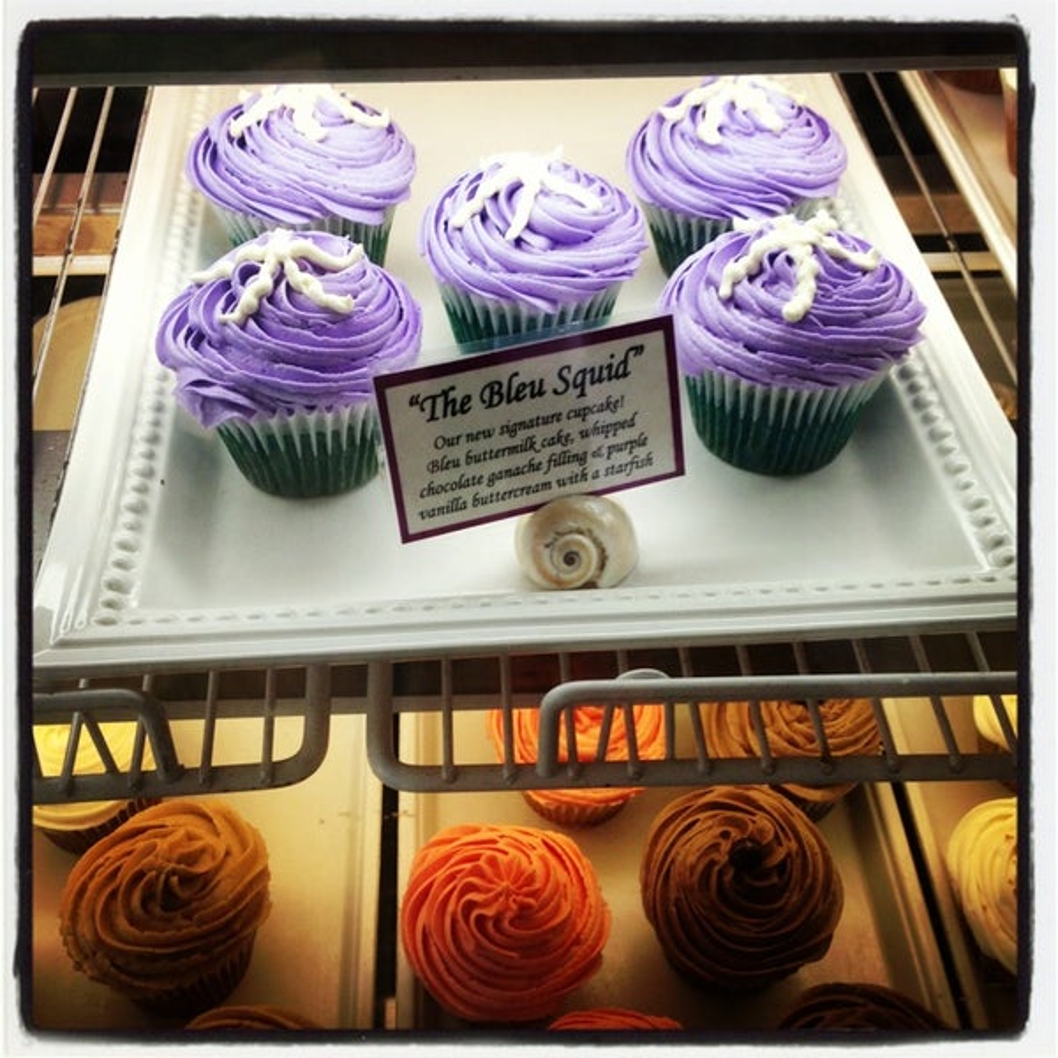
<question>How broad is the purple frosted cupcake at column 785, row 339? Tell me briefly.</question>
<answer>77 millimeters, roughly.</answer>
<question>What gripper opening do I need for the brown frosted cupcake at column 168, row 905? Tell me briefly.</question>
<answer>Close to 70 millimeters.</answer>
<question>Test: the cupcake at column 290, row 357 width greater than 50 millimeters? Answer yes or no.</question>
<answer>Yes.</answer>
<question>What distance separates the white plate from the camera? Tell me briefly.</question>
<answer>Approximately 544 millimeters.</answer>
